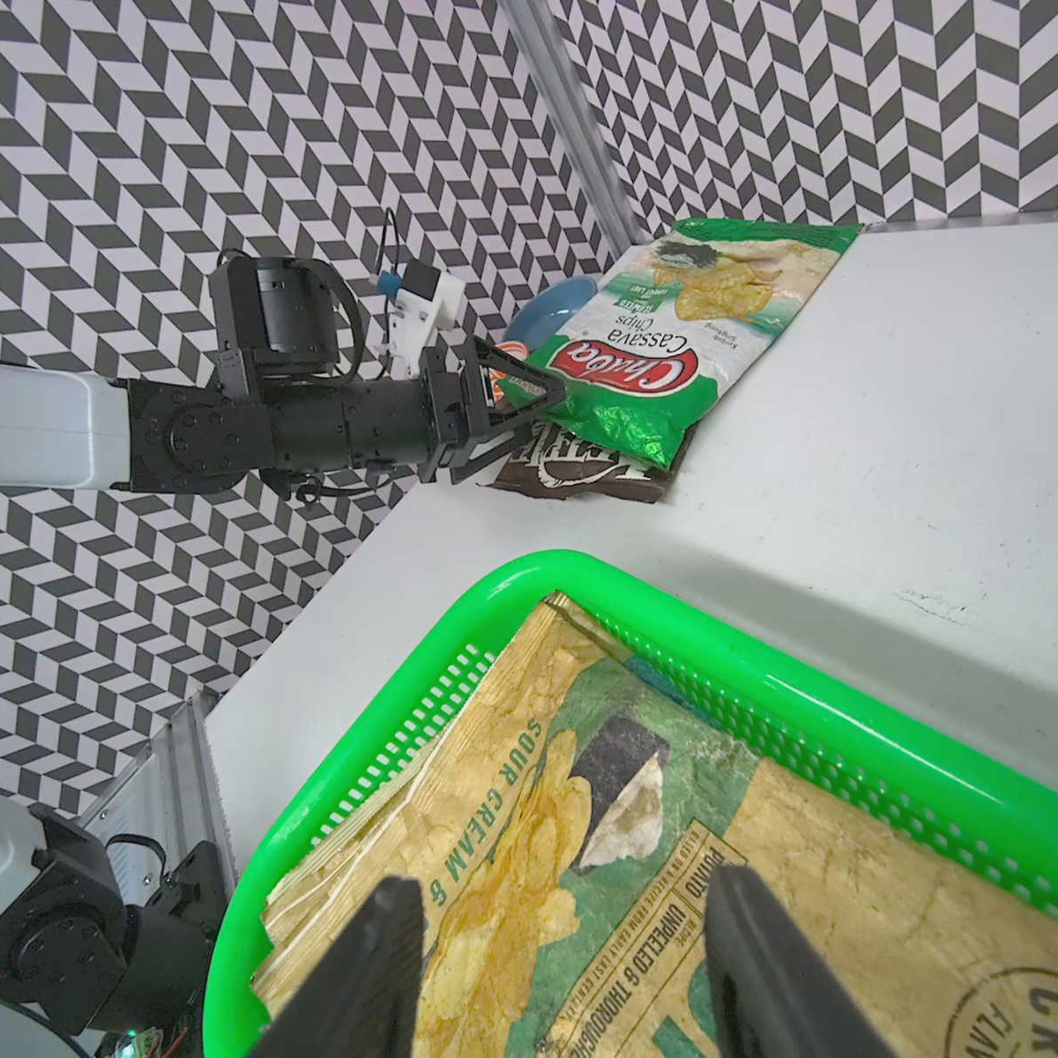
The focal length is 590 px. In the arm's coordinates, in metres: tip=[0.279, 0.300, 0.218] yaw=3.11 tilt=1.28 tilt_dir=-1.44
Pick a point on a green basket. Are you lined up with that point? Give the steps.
Green basket: at (808, 725)
Where the gripper would land if lowered straight down: (793, 1055)
Error right in the picture ≈ 0.045 m
Error up in the picture ≈ 0.075 m
Picture right, in the arm's axes = (cos(yaw), sin(yaw)) = (cos(3.11), sin(3.11)) = (-1.000, 0.032)
Picture up, in the arm's axes = (-sin(yaw), cos(yaw)) = (-0.032, -1.000)
Move = error right × picture right + error up × picture up = 0.045 × (-1.000, 0.032) + 0.075 × (-0.032, -1.000) = (-0.047, -0.074) m
Goal = tip + move = (0.279, 0.300) + (-0.047, -0.074) = (0.232, 0.226) m
Distance to move = √((-0.047)² + (-0.074)²) = 0.088 m
Lined up (within 0.02 m)? 0.088 ≥ 0.02, so no
